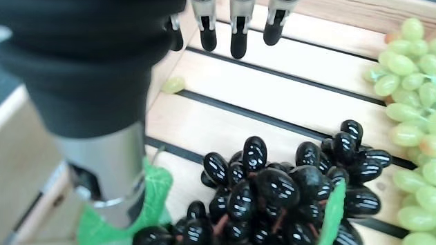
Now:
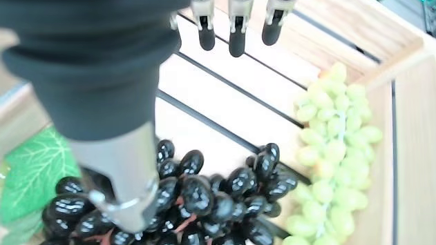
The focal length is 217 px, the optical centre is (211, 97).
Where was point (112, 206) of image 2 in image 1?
on the gripper
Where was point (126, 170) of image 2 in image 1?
on the gripper
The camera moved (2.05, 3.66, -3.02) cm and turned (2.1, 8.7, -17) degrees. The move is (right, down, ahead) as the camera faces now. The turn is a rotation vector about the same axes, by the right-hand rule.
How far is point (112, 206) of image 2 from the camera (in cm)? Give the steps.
Match in image 1: it moves with the camera, so can't triangulate
Depth by eye ≈ 7.2 cm
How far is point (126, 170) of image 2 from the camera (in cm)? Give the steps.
Match in image 1: it moves with the camera, so can't triangulate
Depth by eye ≈ 6.7 cm
